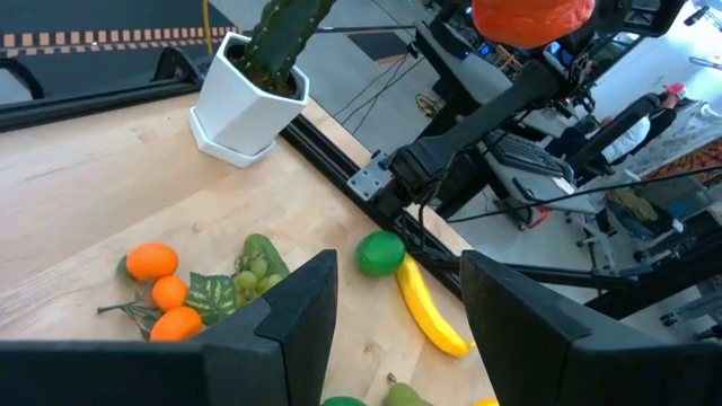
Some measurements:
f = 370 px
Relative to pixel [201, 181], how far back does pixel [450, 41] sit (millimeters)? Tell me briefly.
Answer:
763 mm.
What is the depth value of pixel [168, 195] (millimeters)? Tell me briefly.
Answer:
Pixel [168, 195] sits about 449 mm away.
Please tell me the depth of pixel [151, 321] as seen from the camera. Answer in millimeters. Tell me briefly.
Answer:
I'd estimate 339 mm.
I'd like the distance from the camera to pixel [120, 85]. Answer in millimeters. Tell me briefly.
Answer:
Looks like 491 mm.
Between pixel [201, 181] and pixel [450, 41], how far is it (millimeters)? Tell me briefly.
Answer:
About 1067 mm, straight-line.
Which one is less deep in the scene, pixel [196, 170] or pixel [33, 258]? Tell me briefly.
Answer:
Pixel [33, 258], it seems.
